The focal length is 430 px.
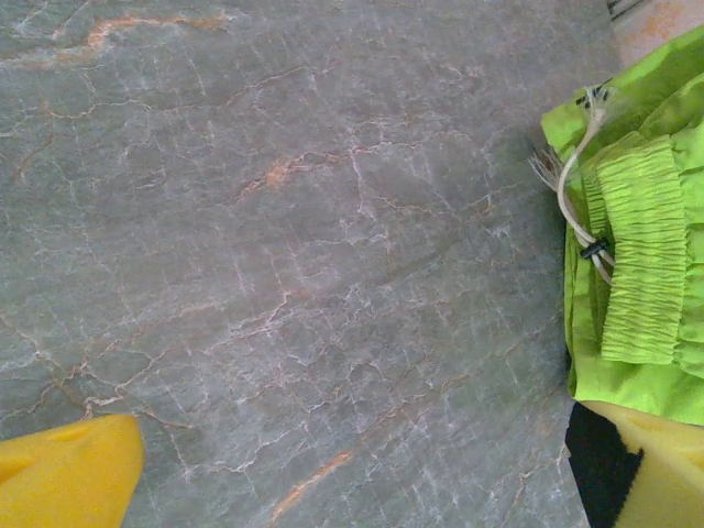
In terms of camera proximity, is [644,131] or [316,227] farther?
[644,131]

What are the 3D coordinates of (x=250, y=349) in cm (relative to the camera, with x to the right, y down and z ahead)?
(-5.1, 4.4, 22.8)

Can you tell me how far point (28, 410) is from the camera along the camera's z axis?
6.79 inches

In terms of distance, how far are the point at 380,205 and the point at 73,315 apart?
0.192 m

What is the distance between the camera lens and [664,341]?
11.87 inches

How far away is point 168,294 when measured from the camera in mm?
212

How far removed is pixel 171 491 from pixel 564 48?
1.953 ft

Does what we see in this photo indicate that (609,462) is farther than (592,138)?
No

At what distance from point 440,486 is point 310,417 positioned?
105 millimetres

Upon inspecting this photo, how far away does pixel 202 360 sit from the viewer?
0.214m

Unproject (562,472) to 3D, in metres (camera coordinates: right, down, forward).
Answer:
(0.172, 0.165, 0.342)

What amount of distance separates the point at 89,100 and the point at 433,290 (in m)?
0.235

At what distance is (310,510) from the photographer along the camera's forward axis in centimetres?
22.5

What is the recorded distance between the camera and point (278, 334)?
23.8cm

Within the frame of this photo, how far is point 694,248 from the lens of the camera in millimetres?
289

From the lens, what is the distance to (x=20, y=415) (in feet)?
0.561

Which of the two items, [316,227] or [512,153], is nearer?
[316,227]

